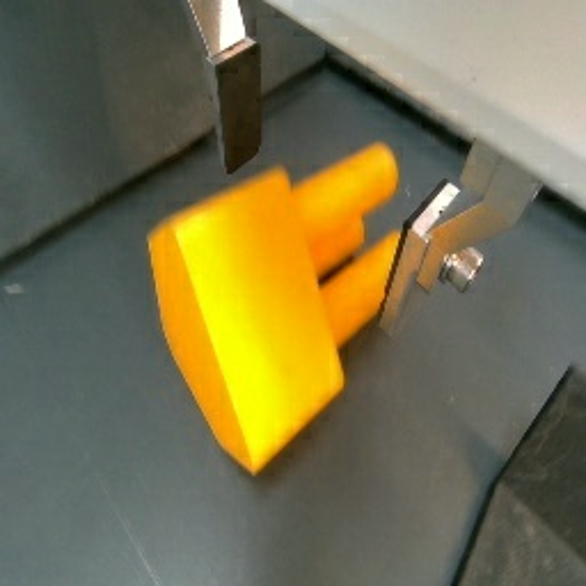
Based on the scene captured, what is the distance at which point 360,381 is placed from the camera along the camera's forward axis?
0.513ft

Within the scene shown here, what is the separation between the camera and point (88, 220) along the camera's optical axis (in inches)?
7.61

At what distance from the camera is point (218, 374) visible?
4.21 inches

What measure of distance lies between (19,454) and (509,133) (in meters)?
0.170

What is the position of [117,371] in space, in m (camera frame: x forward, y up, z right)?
(0.152, -0.025, -0.072)

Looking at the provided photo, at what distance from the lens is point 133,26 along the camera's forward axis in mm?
198

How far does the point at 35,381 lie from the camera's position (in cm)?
14.8

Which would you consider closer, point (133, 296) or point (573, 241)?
point (133, 296)

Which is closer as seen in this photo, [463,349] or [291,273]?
[291,273]

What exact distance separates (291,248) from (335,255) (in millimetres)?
57

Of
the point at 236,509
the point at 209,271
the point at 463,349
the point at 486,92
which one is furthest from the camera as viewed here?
the point at 463,349

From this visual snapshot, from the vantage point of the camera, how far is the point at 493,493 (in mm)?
130

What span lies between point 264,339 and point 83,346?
9.4 cm

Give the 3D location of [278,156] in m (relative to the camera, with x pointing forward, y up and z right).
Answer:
(0.230, 0.067, -0.005)

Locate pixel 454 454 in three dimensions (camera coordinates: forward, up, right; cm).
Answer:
(14.3, -4.8, 6.7)

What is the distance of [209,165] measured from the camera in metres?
0.222

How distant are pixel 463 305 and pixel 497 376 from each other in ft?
0.101

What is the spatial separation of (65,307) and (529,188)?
0.182 meters

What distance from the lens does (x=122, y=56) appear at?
19.5 centimetres

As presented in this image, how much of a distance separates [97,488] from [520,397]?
0.576 feet

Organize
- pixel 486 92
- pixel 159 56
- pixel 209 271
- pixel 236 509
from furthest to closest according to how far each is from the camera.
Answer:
pixel 159 56 > pixel 236 509 > pixel 209 271 > pixel 486 92

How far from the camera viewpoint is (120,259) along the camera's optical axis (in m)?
0.182

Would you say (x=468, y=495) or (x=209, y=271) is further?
(x=468, y=495)
